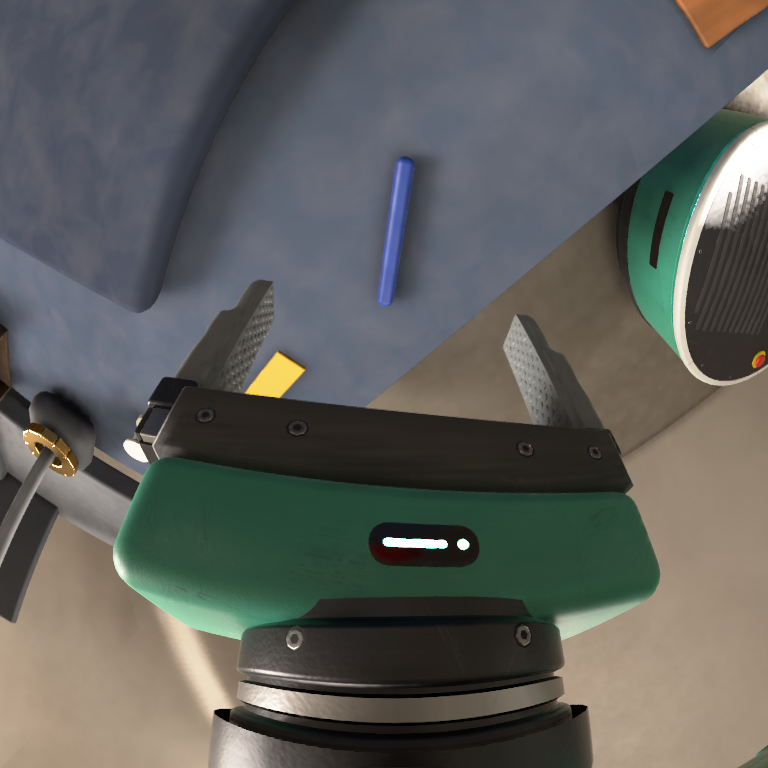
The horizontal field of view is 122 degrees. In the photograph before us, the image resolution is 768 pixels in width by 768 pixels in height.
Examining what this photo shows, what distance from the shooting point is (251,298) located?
0.444ft

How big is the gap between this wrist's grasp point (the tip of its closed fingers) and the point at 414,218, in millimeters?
148

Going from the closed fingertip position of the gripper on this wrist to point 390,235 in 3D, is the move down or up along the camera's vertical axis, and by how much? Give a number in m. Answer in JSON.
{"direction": "up", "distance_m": 0.083}

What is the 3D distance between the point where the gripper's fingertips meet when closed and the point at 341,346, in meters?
0.20

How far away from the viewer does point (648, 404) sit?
95.9 centimetres

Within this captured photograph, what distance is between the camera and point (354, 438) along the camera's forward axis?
7.3 centimetres

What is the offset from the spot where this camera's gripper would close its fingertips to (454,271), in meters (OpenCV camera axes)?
(0.056, -0.065, 0.137)

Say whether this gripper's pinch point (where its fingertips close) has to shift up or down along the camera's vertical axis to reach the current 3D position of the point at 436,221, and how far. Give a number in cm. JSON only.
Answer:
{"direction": "up", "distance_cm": 9.9}

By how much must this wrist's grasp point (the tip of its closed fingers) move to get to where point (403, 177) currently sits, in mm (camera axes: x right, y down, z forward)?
(9, -119, 73)

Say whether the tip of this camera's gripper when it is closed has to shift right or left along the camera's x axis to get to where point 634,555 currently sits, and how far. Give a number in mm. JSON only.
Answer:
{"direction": "right", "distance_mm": 47}

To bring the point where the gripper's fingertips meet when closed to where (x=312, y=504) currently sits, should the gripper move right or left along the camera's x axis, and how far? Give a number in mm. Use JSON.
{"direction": "left", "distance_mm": 17}

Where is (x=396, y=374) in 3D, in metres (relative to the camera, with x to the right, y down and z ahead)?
(0.013, -0.010, 0.374)

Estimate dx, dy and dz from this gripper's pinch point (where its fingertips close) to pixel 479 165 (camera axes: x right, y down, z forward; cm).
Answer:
(6.9, -13.6, 7.5)

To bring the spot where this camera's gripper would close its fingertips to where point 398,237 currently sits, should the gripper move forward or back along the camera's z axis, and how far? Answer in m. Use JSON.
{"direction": "forward", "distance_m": 0.104}

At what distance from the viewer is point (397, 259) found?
0.28 meters

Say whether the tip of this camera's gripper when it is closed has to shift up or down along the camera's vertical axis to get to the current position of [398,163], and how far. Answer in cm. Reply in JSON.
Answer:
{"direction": "up", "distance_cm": 12.8}

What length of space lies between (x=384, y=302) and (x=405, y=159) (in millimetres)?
122

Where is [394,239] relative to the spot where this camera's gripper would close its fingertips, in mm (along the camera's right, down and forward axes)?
(3, -81, 105)

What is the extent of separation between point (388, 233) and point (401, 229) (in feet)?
0.04
